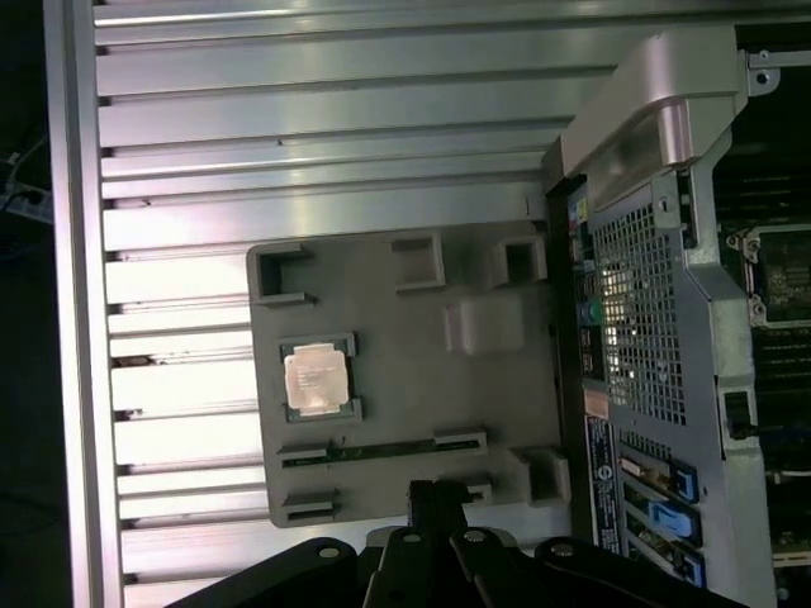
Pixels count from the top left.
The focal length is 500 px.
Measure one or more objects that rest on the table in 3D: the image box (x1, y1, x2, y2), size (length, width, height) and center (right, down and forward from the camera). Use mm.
gray plastic tray: [248, 223, 568, 527]; [213, 203, 143]; [2, 45, 303] mm

